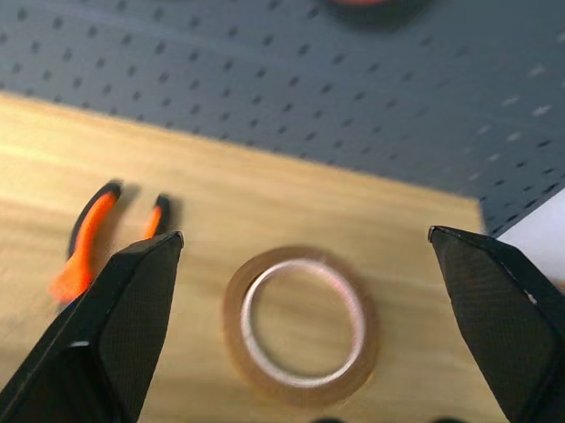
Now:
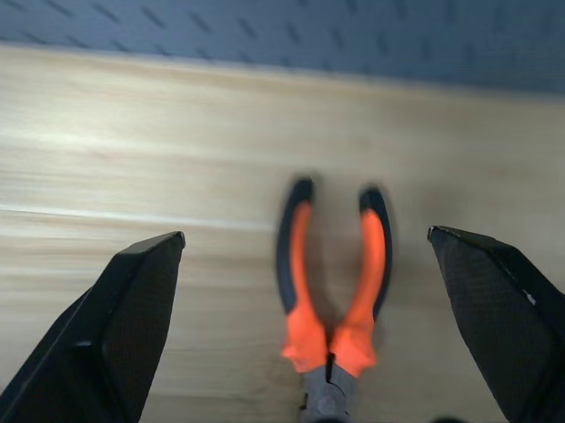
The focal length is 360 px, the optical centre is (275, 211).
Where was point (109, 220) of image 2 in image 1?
out of view
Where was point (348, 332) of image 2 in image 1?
hidden
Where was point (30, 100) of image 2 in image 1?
out of view
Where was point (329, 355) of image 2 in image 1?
hidden
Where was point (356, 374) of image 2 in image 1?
hidden
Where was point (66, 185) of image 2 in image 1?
out of view
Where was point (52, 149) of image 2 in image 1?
out of view
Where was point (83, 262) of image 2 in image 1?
out of view
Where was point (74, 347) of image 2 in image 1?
on the gripper
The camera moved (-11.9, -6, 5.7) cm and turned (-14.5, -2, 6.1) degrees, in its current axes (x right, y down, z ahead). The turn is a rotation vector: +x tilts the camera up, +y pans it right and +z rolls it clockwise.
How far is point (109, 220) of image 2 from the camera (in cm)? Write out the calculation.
Same point in image 1: out of view, so can't triangulate
Depth ≈ 19.5 cm
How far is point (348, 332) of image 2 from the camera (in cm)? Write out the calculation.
Same point in image 1: hidden, so can't triangulate
Depth ≈ 16.9 cm
